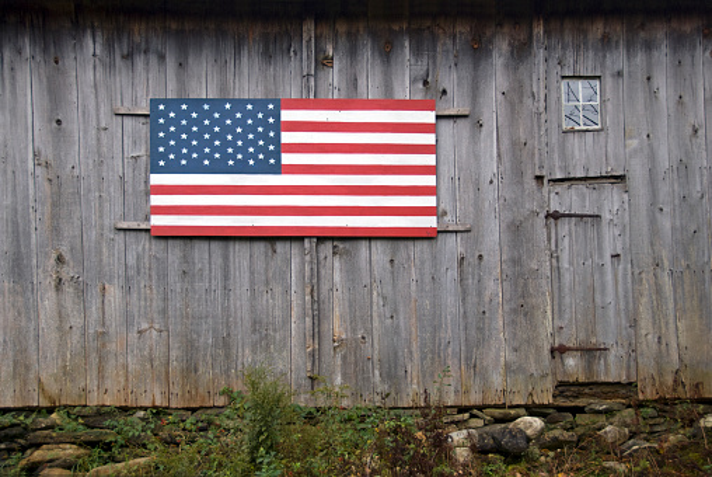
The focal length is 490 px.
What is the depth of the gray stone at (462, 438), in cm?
454.7
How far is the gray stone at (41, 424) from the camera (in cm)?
465.6
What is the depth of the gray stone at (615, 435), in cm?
468.8
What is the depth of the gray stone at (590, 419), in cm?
487.5
